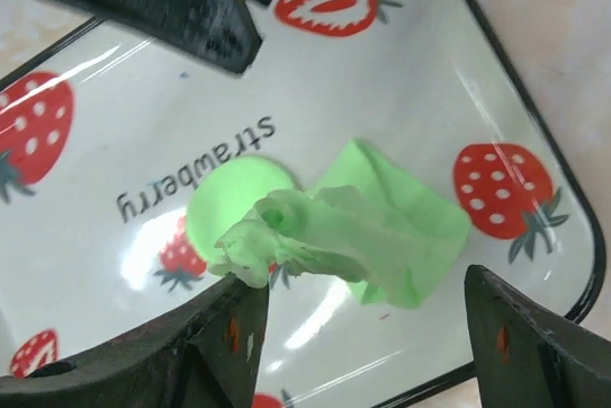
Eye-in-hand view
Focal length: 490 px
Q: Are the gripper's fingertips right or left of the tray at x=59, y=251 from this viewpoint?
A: right
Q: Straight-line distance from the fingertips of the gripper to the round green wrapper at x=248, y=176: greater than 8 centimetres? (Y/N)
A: Y
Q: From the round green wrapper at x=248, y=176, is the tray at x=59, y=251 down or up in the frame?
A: down
